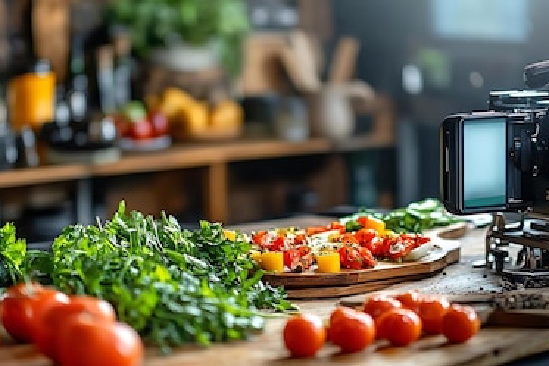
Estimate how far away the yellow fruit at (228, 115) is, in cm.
614.8
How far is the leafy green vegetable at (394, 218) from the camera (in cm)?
360.9
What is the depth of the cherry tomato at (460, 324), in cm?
248.6
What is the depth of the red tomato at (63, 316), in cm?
229.5
